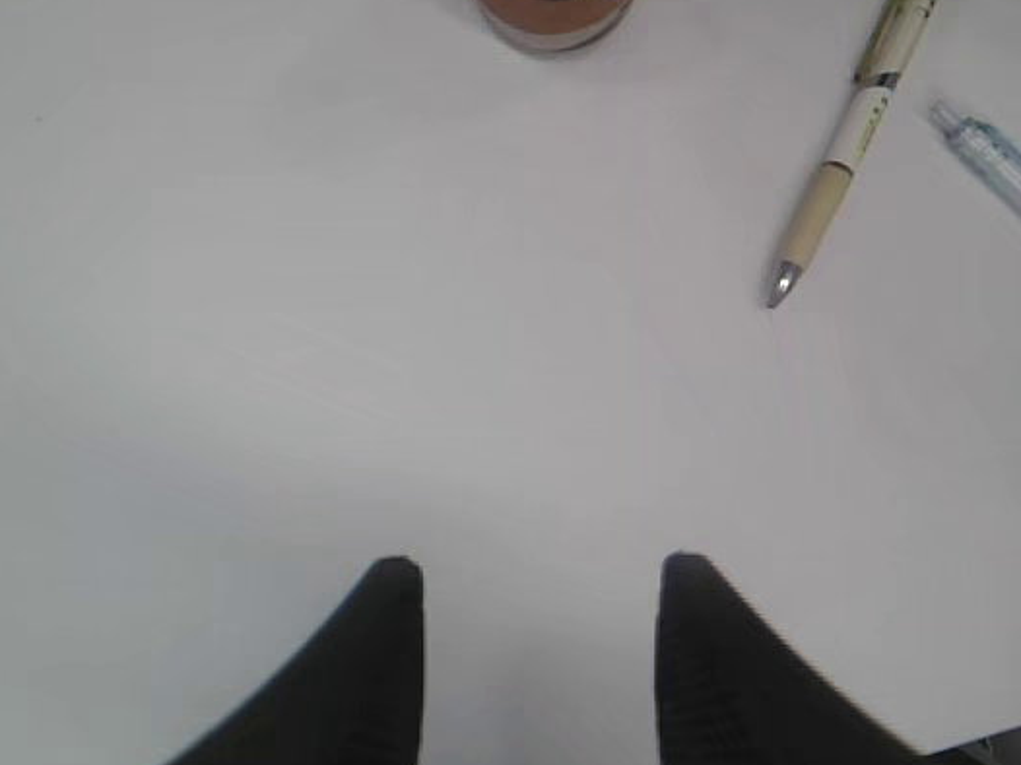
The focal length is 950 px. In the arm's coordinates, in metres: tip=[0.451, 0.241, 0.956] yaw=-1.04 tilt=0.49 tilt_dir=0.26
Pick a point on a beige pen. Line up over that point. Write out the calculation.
Beige pen: at (901, 28)
Where the gripper would land: (450, 528)
Error right in the image ≈ 0.157 m
Error up in the image ≈ 0.177 m
Image right, in the arm's axes = (cos(yaw), sin(yaw)) = (cos(-1.04), sin(-1.04)) = (0.506, -0.862)
Image up, in the arm's axes = (-sin(yaw), cos(yaw)) = (0.862, 0.506)
Move = error right × image right + error up × image up = 0.157 × (0.506, -0.862) + 0.177 × (0.862, 0.506) = (0.232, -0.046) m
Goal = tip + move = (0.451, 0.241) + (0.232, -0.046) = (0.683, 0.195) m
Distance to move = √(0.232² + (-0.046)²) = 0.237 m
Already lined up (within 0.02 m)? 0.237 ≥ 0.02, so no
